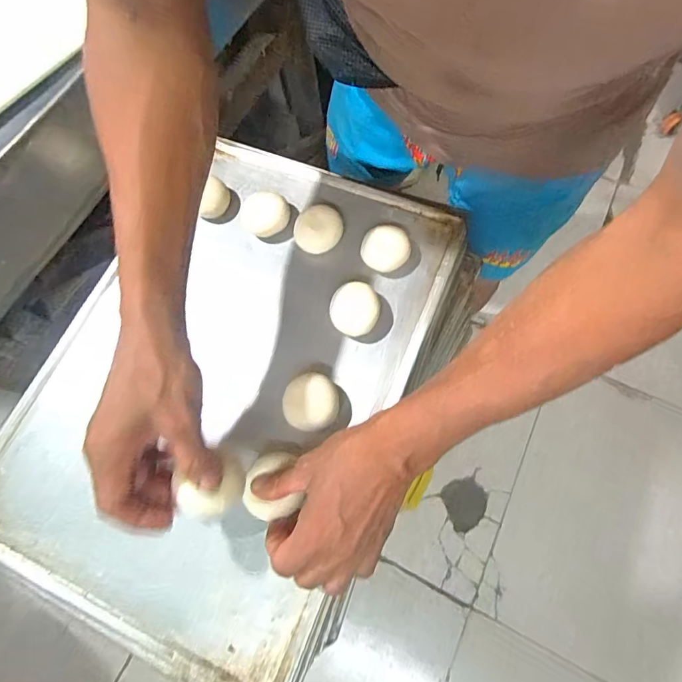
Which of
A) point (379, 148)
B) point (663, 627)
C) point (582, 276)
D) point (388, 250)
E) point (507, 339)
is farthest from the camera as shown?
point (663, 627)

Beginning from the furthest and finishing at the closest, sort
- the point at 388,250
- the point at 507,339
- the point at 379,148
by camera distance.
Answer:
the point at 379,148 → the point at 388,250 → the point at 507,339

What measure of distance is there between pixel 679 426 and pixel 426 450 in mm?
1026

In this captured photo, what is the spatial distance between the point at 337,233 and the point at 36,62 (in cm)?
44.1

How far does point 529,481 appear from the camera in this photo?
102.0cm

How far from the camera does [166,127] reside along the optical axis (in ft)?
0.974

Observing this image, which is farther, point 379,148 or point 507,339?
point 379,148

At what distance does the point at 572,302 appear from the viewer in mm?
259

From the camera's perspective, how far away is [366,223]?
46.8cm

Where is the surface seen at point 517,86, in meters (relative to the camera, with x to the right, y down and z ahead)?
(0.119, -0.171, 0.277)

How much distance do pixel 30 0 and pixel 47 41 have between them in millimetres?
51

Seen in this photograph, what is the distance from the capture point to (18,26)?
1.701 feet

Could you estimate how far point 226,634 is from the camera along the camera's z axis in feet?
1.257

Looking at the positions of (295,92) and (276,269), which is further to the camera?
(295,92)

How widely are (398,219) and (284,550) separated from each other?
32.3 centimetres

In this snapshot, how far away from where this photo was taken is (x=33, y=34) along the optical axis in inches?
20.87

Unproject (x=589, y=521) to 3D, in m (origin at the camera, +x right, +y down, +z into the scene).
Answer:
(0.547, 0.388, 0.992)

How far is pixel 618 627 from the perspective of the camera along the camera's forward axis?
3.054ft

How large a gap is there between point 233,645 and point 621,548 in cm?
93.1

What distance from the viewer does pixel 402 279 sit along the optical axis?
1.467 feet

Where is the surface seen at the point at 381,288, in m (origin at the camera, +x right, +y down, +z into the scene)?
(0.043, -0.055, 0.446)

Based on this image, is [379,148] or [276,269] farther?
[379,148]

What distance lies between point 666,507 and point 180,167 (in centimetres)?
117.6
